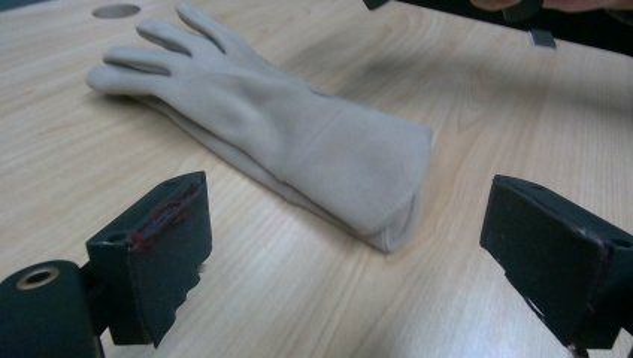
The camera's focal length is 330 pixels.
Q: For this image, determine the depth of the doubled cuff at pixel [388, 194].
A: 15.9 centimetres
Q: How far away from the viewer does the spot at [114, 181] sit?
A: 18.1 centimetres
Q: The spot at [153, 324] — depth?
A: 6.6 centimetres
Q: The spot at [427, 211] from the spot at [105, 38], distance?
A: 33.7 centimetres
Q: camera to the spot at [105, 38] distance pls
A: 31.2 centimetres
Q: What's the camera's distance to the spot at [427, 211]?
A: 17.7 centimetres
